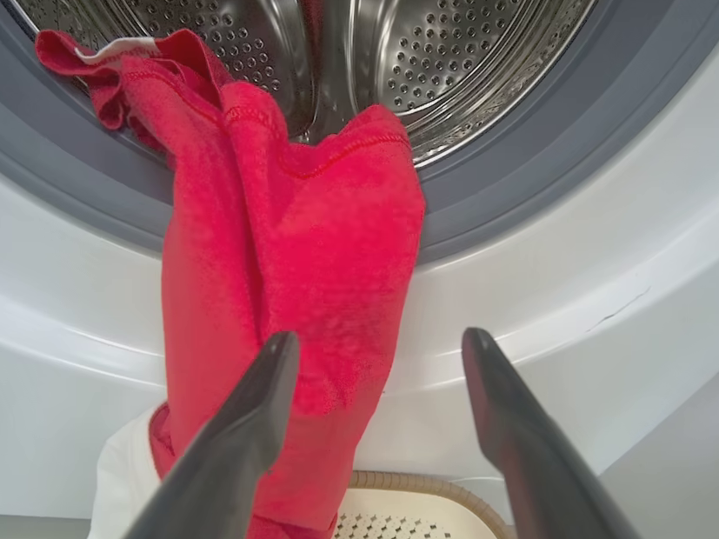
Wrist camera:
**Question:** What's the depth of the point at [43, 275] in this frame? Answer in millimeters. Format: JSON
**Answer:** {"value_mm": 218}

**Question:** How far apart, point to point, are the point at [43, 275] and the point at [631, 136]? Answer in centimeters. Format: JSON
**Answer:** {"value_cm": 28.8}

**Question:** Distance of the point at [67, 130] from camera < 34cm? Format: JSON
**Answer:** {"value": true}

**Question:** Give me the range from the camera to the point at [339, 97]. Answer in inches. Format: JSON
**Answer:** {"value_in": 20.7}

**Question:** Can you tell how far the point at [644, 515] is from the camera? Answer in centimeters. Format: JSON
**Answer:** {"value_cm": 47.5}

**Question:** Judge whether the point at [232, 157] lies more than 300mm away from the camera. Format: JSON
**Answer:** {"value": false}

